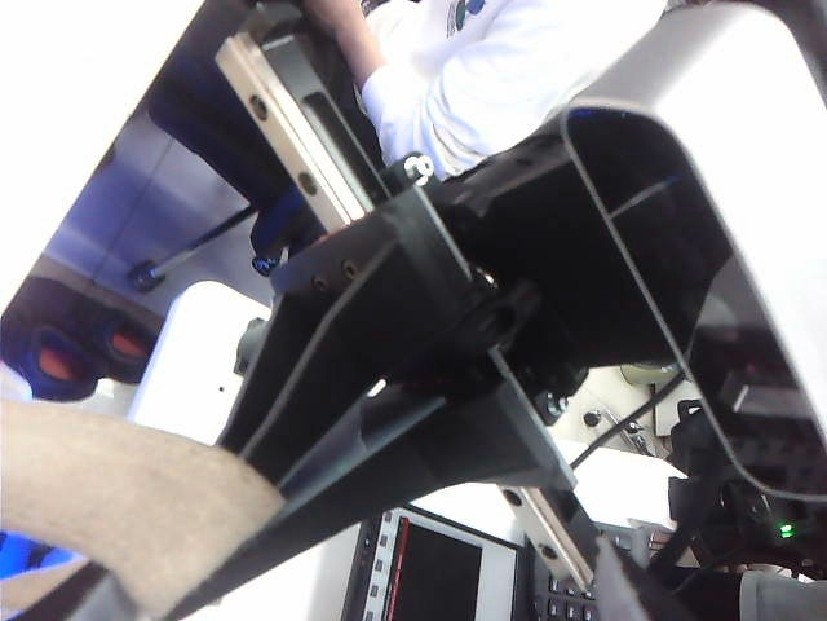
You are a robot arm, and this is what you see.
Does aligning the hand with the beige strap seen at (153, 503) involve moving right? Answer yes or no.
No.
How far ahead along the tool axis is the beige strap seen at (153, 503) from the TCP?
6 mm from the fingertips.
